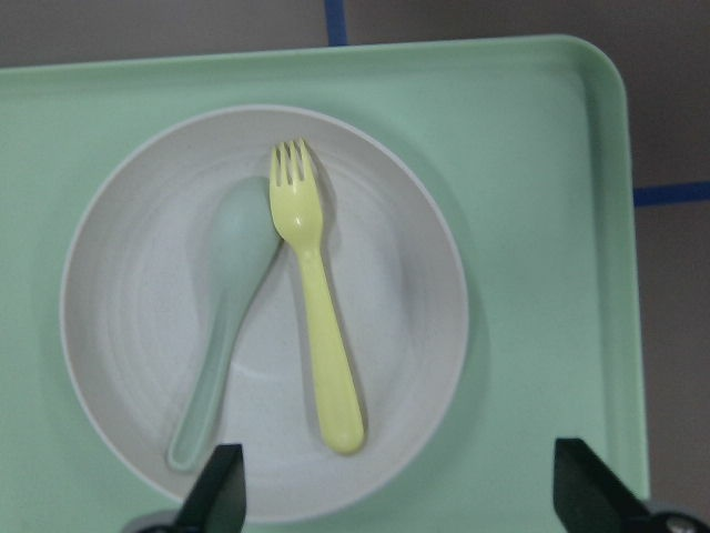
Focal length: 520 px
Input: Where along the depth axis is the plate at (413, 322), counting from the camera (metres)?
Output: The plate at (413, 322) sits about 0.272 m away.
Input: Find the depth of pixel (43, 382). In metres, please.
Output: Pixel (43, 382) sits about 0.285 m away.
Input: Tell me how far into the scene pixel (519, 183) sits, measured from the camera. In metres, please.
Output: About 0.276 m.
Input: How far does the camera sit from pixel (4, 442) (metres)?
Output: The camera is 0.285 m from pixel (4, 442).
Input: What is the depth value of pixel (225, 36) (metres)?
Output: Estimated at 0.285 m.
